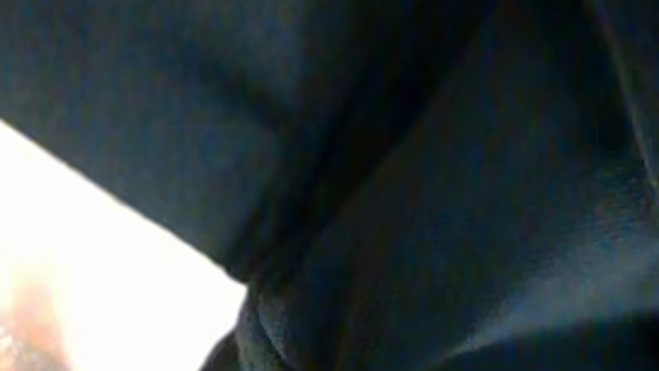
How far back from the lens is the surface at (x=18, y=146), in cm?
about 14.7 centimeters
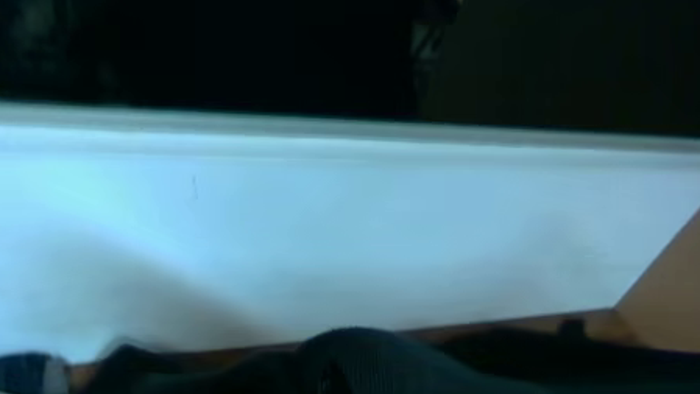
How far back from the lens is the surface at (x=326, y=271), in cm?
about 69.6 centimeters
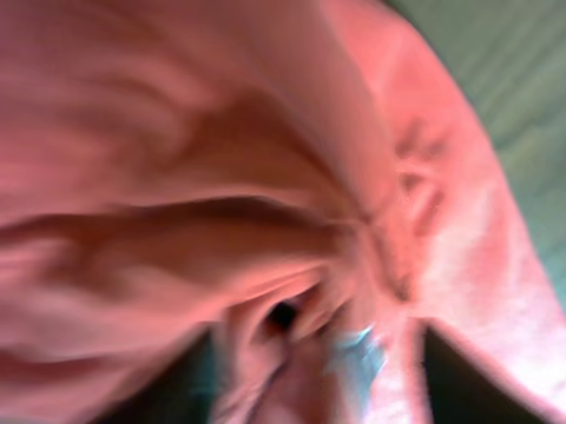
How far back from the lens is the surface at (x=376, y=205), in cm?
about 17.6 centimeters
